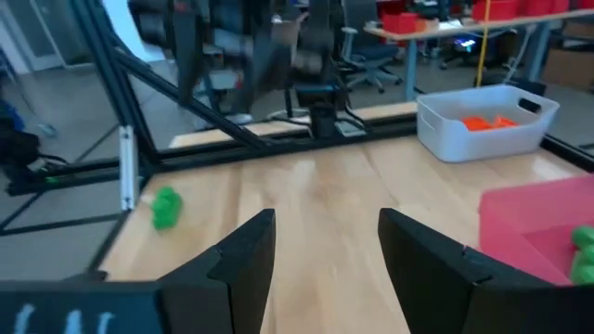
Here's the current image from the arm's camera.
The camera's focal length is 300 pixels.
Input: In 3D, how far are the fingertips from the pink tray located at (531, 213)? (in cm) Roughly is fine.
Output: About 35 cm
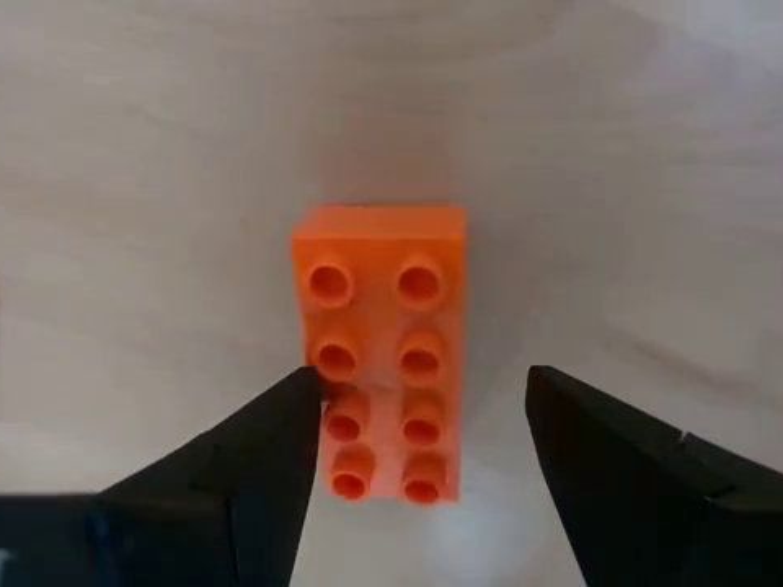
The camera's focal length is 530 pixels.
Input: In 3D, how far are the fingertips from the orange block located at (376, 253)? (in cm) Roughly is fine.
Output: About 3 cm
